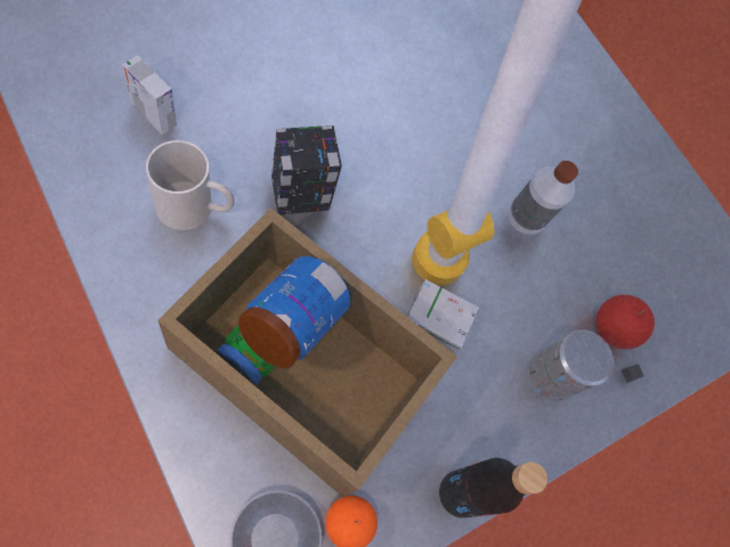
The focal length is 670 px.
The z-distance from the camera to the can at x=570, y=366 is 33.7 inches.
For the jar at x=294, y=311 versus the mug at x=183, y=174, the deeper object is the mug.
The spot at pixel x=522, y=229 lies at roughly 40.9 inches from the camera.
From the lens, the spot at pixel x=357, y=366 is about 36.1 inches away.
